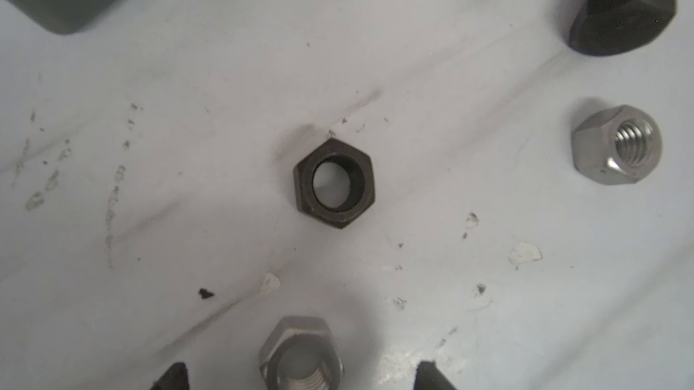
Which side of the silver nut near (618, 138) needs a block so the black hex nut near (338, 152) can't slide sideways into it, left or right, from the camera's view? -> left
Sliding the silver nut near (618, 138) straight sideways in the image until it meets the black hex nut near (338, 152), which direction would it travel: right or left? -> left
